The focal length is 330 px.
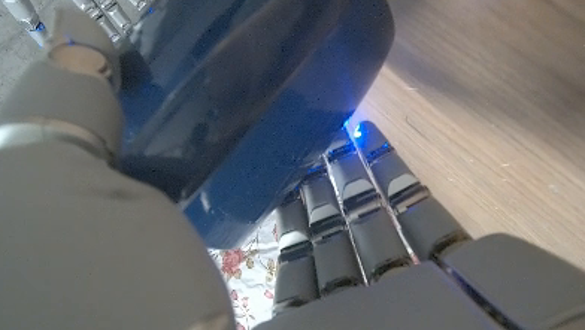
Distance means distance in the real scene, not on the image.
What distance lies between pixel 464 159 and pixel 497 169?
0.094 feet

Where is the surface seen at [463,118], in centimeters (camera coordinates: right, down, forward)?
(9.4, -2.3, 17.8)

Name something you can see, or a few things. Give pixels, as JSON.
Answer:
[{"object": "mug", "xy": [263, 67]}]

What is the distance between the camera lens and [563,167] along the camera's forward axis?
134 millimetres

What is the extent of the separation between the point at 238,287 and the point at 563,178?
0.619 metres

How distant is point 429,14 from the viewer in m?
0.146

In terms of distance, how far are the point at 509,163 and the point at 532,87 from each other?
0.191 ft

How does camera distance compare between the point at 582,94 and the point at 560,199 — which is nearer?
the point at 582,94

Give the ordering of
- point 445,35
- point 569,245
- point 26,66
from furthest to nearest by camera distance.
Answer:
point 26,66 > point 569,245 > point 445,35

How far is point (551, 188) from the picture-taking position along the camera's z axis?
15.0 cm

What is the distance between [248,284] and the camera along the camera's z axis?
66.1cm

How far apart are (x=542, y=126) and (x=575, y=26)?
0.155 feet

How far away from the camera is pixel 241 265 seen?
0.684m

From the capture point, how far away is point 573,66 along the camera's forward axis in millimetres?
101

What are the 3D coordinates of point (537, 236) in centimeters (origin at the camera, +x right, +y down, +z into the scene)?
(15.7, 4.1, 19.3)

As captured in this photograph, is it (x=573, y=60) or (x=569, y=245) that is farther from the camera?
(x=569, y=245)

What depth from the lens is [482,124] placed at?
6.51 inches

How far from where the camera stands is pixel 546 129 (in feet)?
0.421
